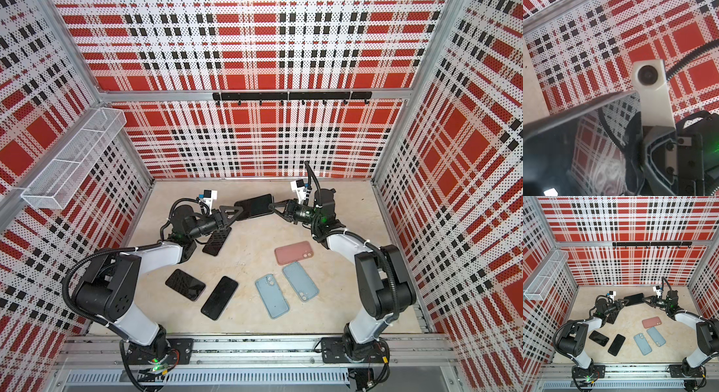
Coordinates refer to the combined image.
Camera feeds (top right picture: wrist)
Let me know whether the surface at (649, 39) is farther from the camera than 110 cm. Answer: nope
